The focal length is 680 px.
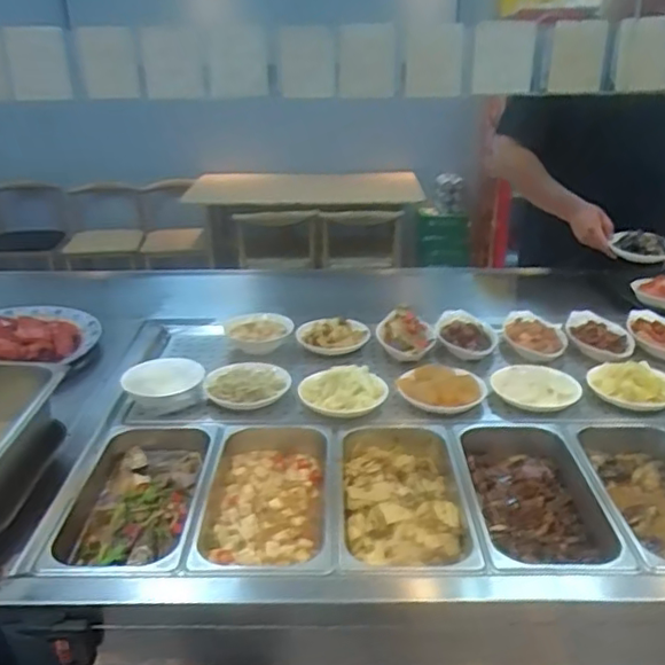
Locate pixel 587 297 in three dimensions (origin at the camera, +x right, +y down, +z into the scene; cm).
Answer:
(66.7, -9.1, 178.0)

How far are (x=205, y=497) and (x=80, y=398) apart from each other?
0.368 m

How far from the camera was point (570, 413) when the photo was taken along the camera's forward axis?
110.5cm

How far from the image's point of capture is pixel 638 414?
43.60 inches

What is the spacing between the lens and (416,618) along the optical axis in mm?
743

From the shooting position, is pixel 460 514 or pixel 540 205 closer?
pixel 460 514

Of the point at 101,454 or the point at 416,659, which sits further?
the point at 101,454

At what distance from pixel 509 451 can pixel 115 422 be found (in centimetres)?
63.0

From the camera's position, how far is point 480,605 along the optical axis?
0.746m

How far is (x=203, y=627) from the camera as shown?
0.743 m

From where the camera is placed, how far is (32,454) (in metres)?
0.948

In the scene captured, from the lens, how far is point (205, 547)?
0.850m

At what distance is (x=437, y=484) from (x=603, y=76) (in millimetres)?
781

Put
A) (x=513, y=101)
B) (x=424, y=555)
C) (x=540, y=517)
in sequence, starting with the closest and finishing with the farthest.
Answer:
(x=424, y=555) → (x=540, y=517) → (x=513, y=101)

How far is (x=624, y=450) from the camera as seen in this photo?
3.505ft

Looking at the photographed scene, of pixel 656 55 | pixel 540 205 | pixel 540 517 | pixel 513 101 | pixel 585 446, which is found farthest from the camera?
pixel 540 205

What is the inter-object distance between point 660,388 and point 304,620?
2.354 feet

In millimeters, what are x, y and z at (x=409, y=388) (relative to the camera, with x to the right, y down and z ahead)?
(130, 94, 1147)

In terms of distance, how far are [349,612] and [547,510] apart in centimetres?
35.7

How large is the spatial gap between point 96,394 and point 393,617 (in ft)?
2.196

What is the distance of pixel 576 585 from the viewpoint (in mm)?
757

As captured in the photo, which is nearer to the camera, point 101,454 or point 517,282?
point 101,454

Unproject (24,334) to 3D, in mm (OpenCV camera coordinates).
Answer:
(-558, 3, 1234)
